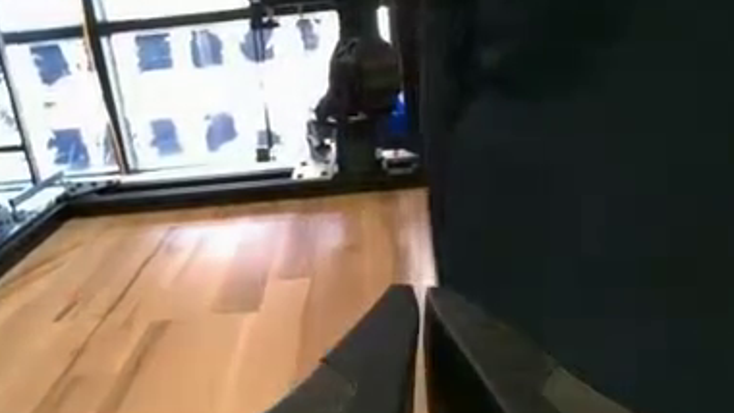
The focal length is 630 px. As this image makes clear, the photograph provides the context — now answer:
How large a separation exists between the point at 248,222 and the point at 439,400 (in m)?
0.654

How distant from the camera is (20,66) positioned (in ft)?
10.956

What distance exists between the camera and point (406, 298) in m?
0.098

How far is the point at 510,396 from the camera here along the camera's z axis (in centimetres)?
6.7

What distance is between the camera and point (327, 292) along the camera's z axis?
0.553 metres

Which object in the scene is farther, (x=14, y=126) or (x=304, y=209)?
(x=14, y=126)

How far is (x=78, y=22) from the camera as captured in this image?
325.5 centimetres

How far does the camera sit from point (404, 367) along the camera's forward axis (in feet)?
0.241

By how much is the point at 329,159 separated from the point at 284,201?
0.083m

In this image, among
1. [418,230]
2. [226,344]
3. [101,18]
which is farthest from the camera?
[101,18]

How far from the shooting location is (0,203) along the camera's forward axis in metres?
3.500

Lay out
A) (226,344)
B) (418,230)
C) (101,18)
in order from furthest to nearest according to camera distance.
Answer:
(101,18), (418,230), (226,344)

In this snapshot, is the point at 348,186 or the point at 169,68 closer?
the point at 348,186

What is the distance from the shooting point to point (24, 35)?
3273mm

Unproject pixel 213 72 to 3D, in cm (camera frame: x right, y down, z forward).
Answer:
(-82.2, -71.8, 334.6)

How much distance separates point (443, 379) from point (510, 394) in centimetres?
2.3

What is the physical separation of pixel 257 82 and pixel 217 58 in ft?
0.797

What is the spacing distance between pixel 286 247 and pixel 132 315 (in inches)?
6.61

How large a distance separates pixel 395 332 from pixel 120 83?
11.865 ft

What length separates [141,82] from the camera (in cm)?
337.5

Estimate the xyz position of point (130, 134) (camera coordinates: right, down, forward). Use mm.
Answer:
(-1315, -402, 3465)

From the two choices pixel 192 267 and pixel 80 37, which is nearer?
pixel 192 267

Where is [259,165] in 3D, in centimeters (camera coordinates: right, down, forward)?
(-15.0, -5.8, 87.4)
